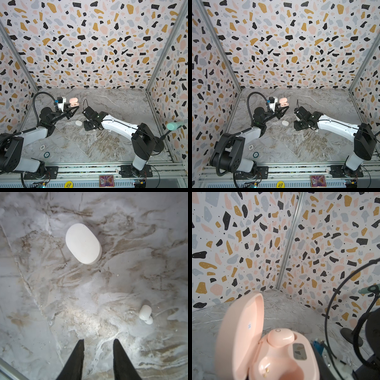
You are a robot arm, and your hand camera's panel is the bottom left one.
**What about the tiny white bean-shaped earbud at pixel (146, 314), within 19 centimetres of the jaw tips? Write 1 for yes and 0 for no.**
1

